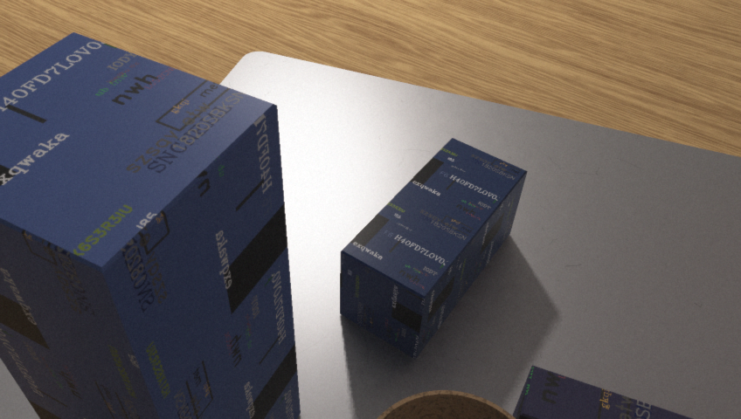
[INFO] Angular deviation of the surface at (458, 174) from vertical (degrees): 90°
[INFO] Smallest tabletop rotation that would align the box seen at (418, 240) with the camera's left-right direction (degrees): 55°
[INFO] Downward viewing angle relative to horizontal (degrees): 46°
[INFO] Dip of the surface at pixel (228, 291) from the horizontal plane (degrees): 90°
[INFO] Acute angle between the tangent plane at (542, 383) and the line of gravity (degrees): 90°
